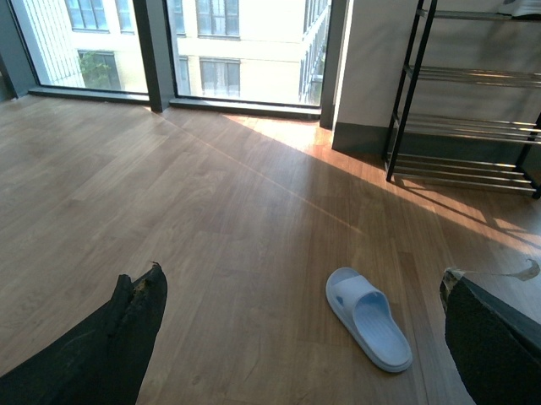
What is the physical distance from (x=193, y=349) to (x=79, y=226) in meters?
0.517

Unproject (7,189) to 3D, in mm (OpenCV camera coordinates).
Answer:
(-836, -56, 1061)

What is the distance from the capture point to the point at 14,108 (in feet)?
5.569

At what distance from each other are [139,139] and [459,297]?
1464 mm

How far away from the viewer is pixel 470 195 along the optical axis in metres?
1.081

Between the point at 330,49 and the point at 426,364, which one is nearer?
the point at 426,364

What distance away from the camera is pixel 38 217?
37.02 inches

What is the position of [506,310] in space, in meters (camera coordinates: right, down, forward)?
(0.056, 0.025, 0.080)

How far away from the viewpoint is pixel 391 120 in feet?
4.399

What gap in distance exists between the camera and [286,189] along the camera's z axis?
42.52 inches

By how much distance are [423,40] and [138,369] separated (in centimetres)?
122.3

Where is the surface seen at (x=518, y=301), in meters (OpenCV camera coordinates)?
(0.546, 0.208, 0.735)

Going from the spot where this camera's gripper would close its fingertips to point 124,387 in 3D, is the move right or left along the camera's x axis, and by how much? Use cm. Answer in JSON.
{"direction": "left", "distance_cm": 4.3}

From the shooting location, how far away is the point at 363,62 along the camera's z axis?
123.9cm

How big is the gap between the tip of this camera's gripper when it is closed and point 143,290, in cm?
4.4

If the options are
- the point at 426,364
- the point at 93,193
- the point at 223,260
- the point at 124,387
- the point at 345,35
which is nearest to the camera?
the point at 124,387

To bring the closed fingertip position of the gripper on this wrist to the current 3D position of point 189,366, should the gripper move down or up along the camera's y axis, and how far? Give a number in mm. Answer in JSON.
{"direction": "down", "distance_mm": 262}

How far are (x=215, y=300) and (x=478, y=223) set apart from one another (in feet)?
2.504

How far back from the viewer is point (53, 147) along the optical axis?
131.8 cm

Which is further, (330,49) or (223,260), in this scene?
(330,49)

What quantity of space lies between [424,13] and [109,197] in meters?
1.140

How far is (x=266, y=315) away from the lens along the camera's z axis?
0.679 meters

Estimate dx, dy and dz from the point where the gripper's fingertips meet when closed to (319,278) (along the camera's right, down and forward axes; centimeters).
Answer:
(10.1, 14.0, 66.3)

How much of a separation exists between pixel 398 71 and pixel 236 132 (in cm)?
68.4

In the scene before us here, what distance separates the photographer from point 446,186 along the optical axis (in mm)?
1125

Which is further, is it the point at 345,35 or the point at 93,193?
the point at 345,35

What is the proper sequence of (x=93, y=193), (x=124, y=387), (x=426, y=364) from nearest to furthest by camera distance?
(x=124, y=387)
(x=426, y=364)
(x=93, y=193)
